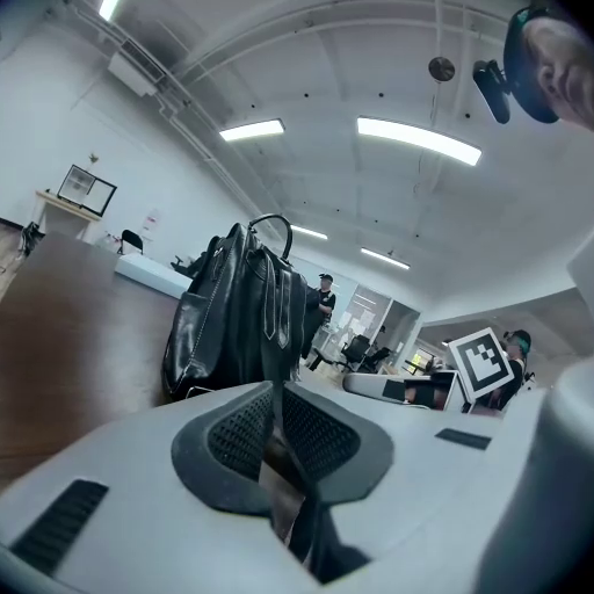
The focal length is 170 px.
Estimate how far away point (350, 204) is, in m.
4.084
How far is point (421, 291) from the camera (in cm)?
442.8
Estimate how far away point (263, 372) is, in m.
0.288
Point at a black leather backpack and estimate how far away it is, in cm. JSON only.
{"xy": [236, 312], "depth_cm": 27.3}
